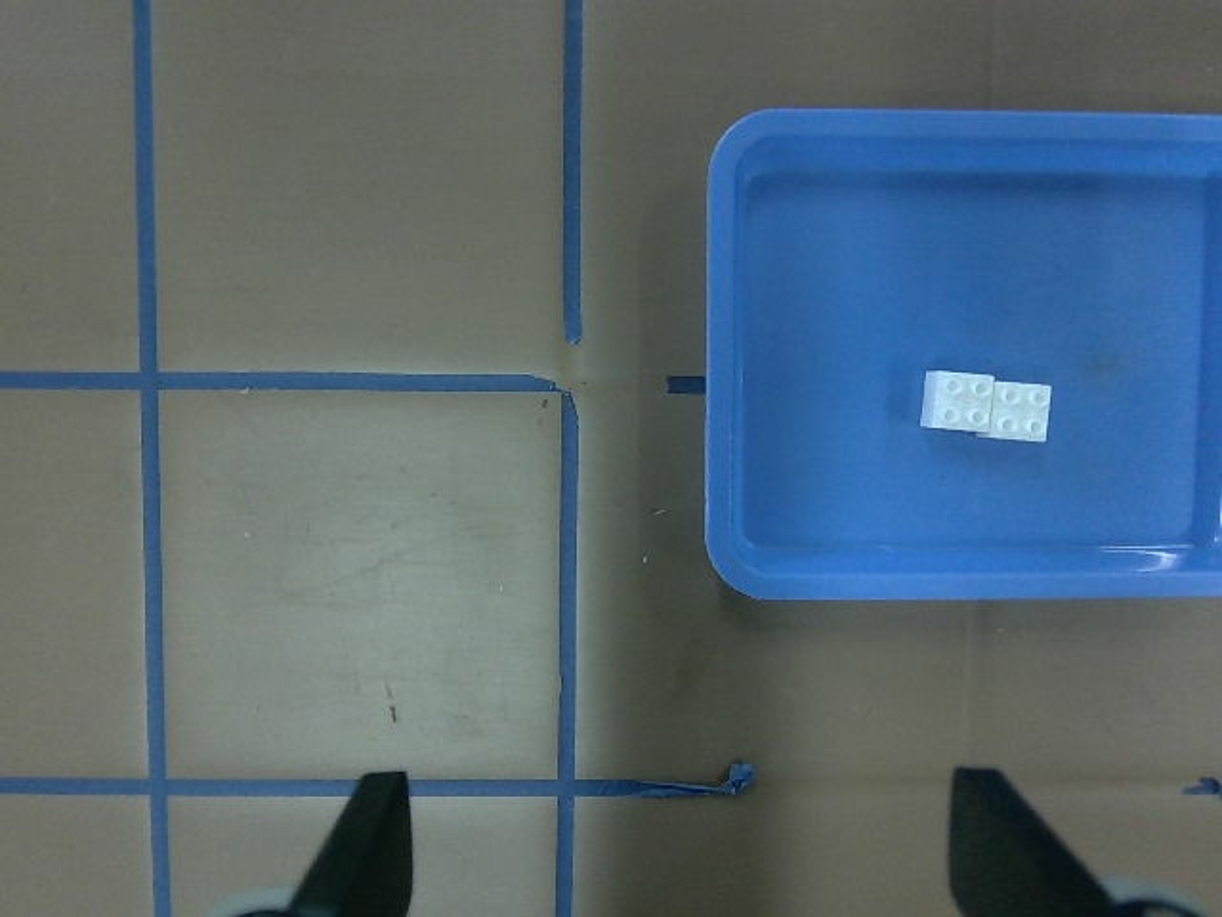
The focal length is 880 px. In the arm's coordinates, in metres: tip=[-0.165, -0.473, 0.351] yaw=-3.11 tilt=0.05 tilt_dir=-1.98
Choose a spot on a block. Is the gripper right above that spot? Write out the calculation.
Block: pixel (957, 402)
Where the gripper would land: (626, 520)
Offset right in the image ≈ 0.185 m
Offset up in the image ≈ 0.067 m
Image right, in the arm's axes = (cos(yaw), sin(yaw)) = (cos(-3.11), sin(-3.11)) = (-1.000, -0.032)
Image up, in the arm's axes = (-sin(yaw), cos(yaw)) = (0.032, -1.000)
Move = offset right · image right + offset up · image up = 0.185 · (-1.000, -0.032) + 0.067 · (0.032, -1.000) = (-0.183, -0.073) m
New position = tip + move = (-0.165, -0.473) + (-0.183, -0.073) = (-0.348, -0.546) m
Length of the move = √((-0.183)² + (-0.073)²) = 0.197 m
Lined up (within 0.02 m)? 0.197 ≥ 0.02, so no
